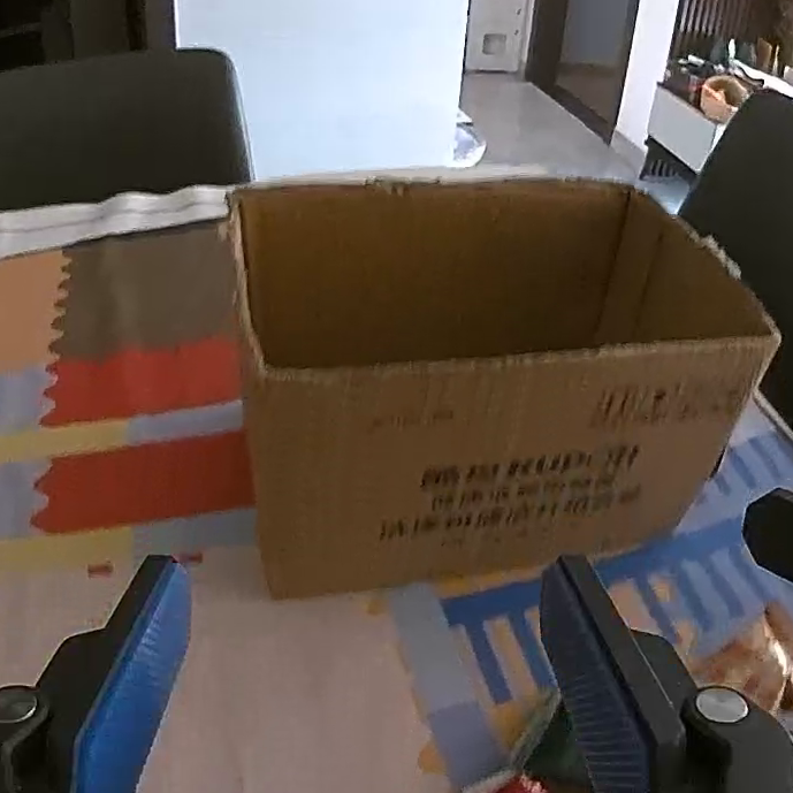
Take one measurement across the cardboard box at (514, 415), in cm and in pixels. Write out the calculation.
True size ≈ 20.2 cm
Edges: (497, 180), (526, 564)
Apparent size = √((526 - 497)² + (564 - 180)²) = 385 px
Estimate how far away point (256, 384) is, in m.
0.24
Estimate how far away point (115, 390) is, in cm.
44.9
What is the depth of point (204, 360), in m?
0.47
